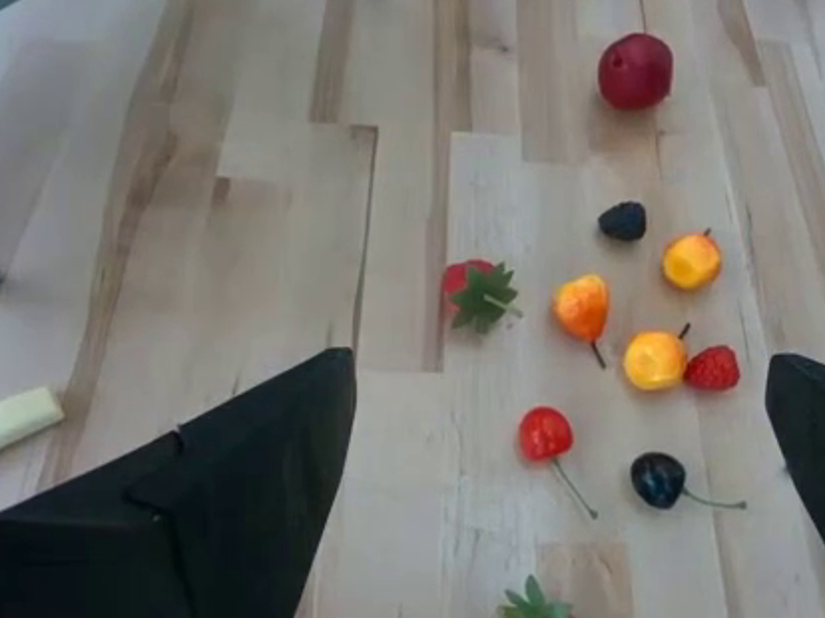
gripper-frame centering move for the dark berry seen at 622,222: right 54 millimetres, down 46 millimetres
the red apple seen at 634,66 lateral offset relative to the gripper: right 67 millimetres
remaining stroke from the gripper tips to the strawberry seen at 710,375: 191 millimetres
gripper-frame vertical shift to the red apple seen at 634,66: up 35 millimetres
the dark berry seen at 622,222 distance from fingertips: 262 millimetres
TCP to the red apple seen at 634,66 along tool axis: 311 millimetres
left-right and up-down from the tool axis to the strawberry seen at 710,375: right 93 millimetres, down 108 millimetres
